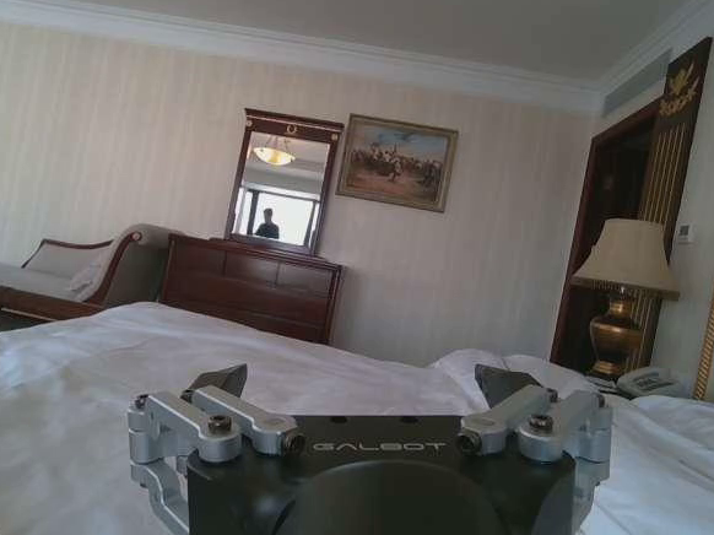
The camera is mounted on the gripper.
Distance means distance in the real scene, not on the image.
[INFO] Distance (the point at (444,88), the point at (380,200)): 0.9m
[INFO] Distance (the point at (314,112), the point at (282,207)): 0.8m
[INFO] estimated 3D distance, the point at (420,328) to the point at (141,136): 2.6m
[INFO] depth of the point at (282,207): 3.5m
[INFO] measured depth of the point at (380,200): 3.6m
[INFO] viewer distance to the point at (340,141): 3.6m
[INFO] the point at (420,328) camera distance: 3.5m
[INFO] the point at (141,136) distance to camera: 3.6m
